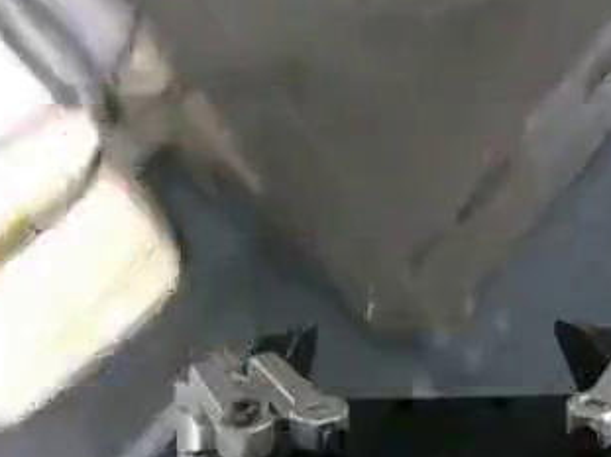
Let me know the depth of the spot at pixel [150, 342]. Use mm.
About 914 millimeters from the camera.
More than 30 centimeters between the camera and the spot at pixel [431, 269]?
Yes
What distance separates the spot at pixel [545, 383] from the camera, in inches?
22.9 inches from the camera.
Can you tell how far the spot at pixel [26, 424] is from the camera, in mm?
Depth: 924 millimeters.
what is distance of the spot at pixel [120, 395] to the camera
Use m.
Roughly 0.877 meters from the viewpoint.
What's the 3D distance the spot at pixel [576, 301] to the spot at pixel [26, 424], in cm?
It comes to 71.8 centimeters.
